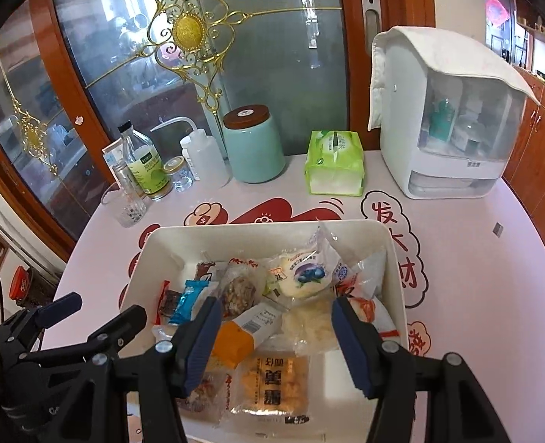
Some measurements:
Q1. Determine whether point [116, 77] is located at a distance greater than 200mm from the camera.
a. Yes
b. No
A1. a

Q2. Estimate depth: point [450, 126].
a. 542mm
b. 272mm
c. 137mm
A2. b

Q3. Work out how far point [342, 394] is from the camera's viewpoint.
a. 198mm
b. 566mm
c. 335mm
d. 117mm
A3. a

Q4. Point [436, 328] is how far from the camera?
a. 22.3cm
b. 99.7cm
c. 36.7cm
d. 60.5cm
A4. a

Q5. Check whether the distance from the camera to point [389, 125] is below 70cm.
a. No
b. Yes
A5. b

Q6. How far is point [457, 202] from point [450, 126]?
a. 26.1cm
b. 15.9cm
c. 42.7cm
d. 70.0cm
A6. b

